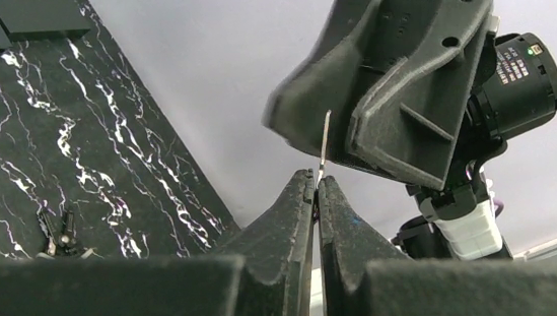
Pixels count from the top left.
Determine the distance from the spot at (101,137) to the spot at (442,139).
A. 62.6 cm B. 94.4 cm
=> A.
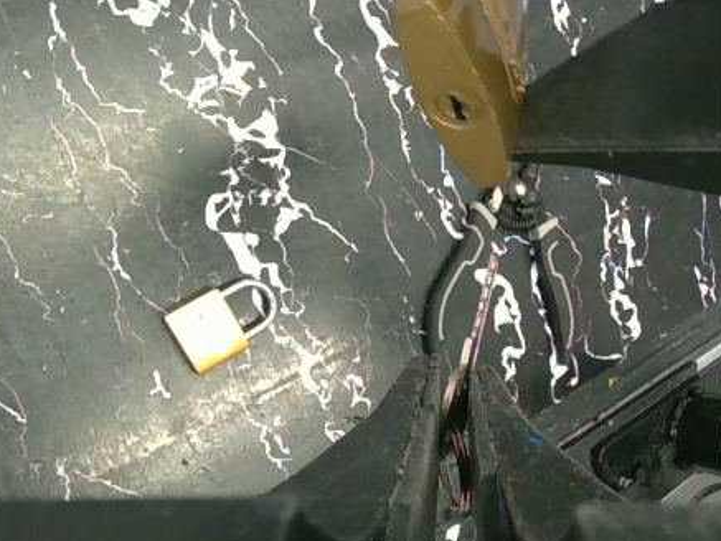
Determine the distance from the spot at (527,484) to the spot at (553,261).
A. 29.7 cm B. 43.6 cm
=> B.
